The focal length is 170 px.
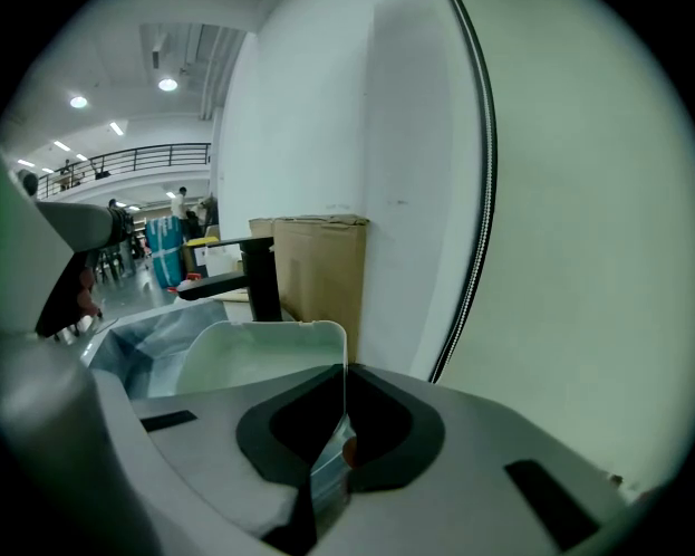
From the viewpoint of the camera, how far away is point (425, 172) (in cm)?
13.6

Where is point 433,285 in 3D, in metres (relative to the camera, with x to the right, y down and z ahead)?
(0.085, 0.007, 0.155)

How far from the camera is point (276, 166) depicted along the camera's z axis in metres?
0.41

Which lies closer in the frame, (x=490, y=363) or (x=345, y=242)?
(x=345, y=242)

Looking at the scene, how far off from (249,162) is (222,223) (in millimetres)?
1244

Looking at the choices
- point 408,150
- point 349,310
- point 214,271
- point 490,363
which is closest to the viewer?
point 408,150

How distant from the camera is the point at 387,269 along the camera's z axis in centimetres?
19.1

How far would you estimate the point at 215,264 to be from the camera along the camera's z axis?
39.69 inches

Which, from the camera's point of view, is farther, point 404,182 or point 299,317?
point 299,317

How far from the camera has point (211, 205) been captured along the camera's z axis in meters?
3.21

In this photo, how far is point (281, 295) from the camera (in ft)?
1.44

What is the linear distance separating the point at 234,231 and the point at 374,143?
3.807 feet

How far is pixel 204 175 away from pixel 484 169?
22.084 ft

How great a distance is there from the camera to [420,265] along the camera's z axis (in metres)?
0.16

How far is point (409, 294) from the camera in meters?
0.18

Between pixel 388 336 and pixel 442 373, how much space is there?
284 mm

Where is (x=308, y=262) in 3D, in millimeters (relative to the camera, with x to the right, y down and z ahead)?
(-71, -27, 298)

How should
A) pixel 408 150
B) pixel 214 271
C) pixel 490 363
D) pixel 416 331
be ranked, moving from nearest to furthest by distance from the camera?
pixel 408 150, pixel 416 331, pixel 490 363, pixel 214 271

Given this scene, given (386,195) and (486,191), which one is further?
(486,191)

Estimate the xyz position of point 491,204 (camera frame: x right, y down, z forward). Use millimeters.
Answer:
(251, -127, 226)

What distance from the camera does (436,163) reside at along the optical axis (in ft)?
0.41

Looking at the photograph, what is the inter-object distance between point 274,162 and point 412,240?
48.6cm

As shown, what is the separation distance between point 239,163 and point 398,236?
1.06 metres
